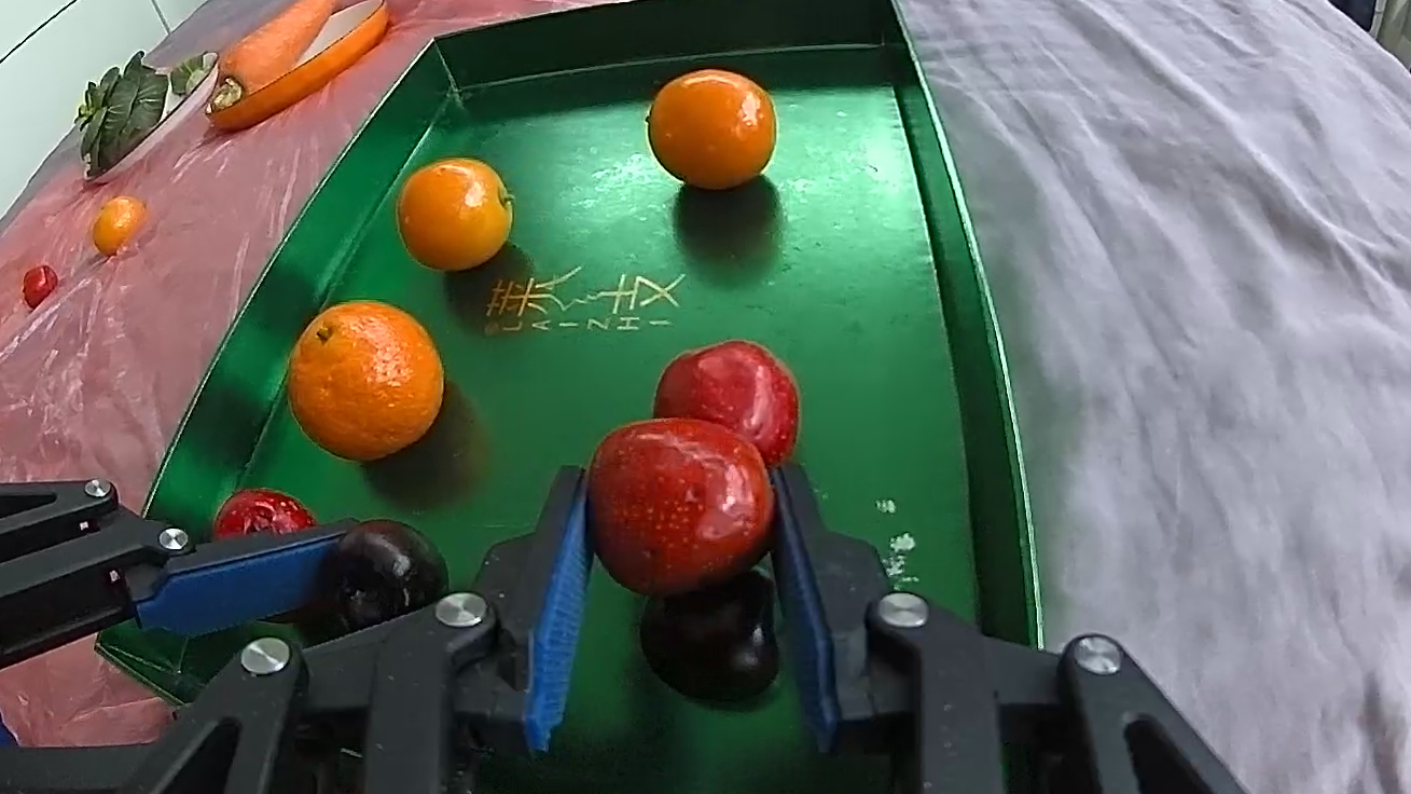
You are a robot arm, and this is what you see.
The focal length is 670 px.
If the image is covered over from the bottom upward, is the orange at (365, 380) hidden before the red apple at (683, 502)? no
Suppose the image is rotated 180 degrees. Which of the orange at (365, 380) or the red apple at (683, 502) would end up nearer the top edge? the red apple
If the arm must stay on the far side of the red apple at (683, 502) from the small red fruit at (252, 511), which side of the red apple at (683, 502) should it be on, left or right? right
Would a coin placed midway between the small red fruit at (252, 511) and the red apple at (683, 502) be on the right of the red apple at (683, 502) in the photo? no
